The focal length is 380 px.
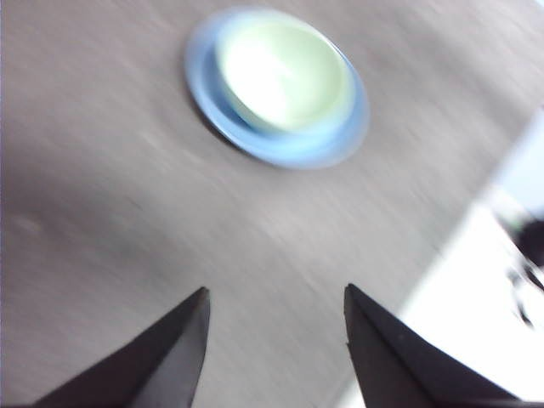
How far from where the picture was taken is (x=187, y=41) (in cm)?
43.3

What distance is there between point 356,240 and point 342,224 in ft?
0.073

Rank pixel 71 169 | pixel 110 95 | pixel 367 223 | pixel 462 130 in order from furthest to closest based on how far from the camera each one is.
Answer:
pixel 462 130
pixel 367 223
pixel 110 95
pixel 71 169

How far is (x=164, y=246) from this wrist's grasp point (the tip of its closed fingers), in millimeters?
239

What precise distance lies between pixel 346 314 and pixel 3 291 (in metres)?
0.282

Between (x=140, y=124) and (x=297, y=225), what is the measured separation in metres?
0.183

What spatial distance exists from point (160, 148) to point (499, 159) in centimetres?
45.2

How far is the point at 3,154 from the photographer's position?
0.322m

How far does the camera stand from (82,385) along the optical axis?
0.072m

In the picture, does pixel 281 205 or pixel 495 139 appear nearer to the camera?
pixel 281 205

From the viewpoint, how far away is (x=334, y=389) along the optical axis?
1.130 feet

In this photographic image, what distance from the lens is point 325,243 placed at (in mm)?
396

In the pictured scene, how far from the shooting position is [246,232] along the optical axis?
0.371 metres

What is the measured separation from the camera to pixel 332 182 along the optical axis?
428 mm

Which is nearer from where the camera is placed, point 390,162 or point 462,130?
point 390,162

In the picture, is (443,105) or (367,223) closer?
(367,223)

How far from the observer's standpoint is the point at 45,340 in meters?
0.284

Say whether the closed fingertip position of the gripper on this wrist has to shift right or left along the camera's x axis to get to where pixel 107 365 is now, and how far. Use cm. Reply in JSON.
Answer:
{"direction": "left", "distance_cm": 3.6}

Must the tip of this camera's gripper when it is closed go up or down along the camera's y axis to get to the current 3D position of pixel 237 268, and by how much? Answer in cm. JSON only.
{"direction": "down", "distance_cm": 2.9}

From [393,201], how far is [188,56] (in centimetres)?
28.2

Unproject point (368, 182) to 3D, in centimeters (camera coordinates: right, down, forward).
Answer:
(10.4, -2.6, 44.5)

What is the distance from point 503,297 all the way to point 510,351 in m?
0.060

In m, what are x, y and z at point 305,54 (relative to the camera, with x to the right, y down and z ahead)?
(0.032, -0.176, 0.453)

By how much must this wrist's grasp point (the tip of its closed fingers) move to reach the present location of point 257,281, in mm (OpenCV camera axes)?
(-20, 42, 233)

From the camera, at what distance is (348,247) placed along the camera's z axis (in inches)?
15.91

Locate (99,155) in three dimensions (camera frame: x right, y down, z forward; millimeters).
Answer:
(-161, -45, 349)

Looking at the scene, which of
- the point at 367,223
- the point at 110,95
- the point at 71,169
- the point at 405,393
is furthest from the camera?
the point at 367,223
